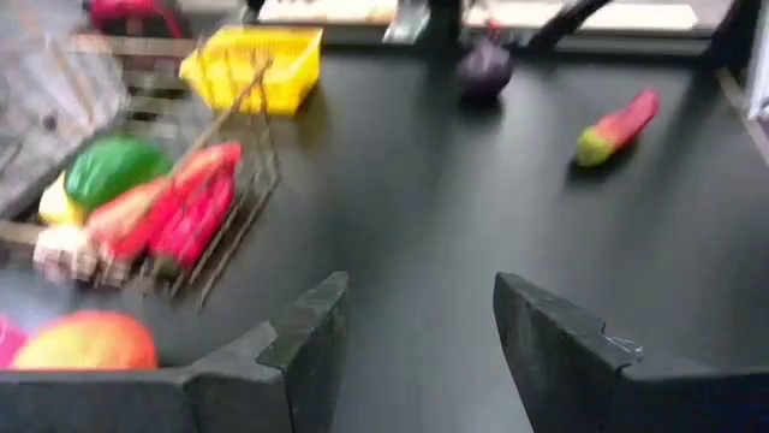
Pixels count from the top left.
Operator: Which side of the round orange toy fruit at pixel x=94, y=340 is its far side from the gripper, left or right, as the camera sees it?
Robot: left
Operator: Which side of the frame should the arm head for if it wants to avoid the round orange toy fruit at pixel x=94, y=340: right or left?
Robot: right
